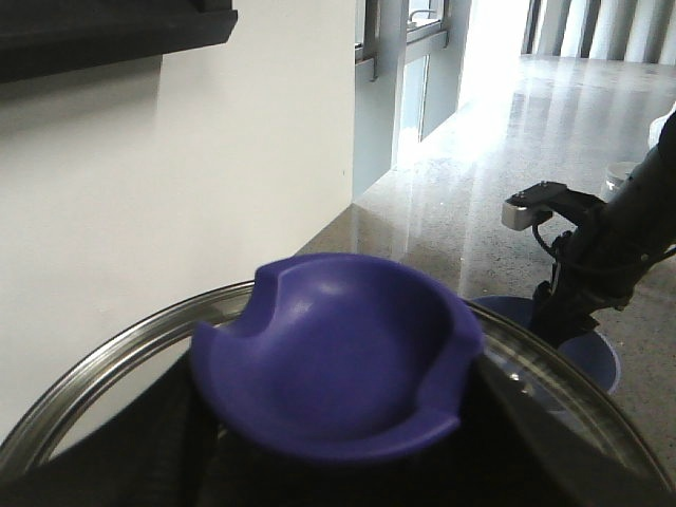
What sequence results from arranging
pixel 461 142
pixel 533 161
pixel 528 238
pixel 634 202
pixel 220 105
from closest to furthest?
pixel 634 202 < pixel 220 105 < pixel 528 238 < pixel 533 161 < pixel 461 142

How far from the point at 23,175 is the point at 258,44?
0.28 metres

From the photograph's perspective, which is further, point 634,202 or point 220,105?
point 220,105

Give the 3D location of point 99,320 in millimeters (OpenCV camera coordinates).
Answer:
(-190, 70, 416)

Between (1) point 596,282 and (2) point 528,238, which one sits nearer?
(1) point 596,282

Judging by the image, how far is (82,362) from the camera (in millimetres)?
172

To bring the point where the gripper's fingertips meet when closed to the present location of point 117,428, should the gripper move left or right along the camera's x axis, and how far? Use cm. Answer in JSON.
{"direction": "left", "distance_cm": 3.4}

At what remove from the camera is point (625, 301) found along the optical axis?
0.42 m

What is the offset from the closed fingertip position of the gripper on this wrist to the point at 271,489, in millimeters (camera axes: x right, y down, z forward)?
(-14, 24, 1)

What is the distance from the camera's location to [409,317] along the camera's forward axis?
122mm

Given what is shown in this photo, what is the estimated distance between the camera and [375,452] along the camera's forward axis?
3.57 inches

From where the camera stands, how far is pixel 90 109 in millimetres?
366

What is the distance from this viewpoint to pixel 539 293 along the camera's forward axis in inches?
19.44

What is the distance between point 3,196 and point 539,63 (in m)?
2.07

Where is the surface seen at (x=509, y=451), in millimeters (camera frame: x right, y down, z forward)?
(31, 40, 96)

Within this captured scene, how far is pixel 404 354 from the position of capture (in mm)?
117

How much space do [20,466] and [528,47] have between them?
2.45 m

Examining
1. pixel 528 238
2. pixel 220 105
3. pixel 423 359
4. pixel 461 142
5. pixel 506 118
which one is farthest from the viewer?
pixel 506 118

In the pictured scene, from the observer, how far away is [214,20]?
365 mm

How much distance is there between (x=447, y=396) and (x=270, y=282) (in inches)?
1.88

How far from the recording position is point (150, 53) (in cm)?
33.3

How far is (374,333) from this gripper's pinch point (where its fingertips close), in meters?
0.01

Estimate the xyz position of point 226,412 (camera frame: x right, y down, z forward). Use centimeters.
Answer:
(-2.0, 3.3, 9.6)

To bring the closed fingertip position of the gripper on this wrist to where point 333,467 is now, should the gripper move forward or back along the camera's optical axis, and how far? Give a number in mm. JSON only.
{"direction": "back", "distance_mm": 25}

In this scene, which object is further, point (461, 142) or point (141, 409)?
point (461, 142)

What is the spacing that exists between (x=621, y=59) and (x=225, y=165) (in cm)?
212.1
